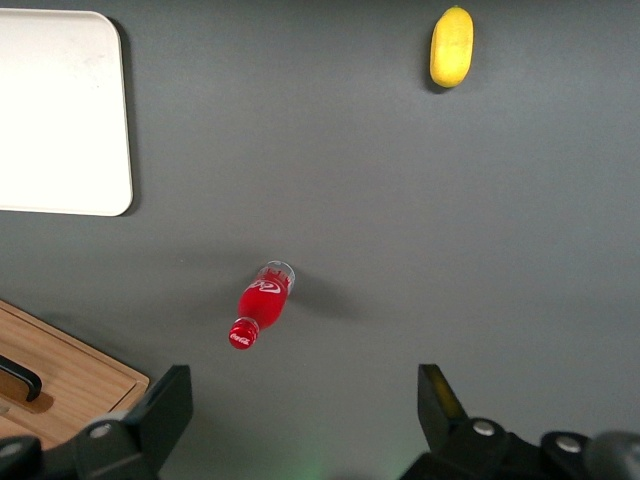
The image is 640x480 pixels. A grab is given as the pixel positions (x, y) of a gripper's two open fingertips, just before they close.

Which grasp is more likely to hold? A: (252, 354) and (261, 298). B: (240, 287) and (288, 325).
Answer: A

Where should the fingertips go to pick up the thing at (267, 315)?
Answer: [[228, 300], [275, 338]]

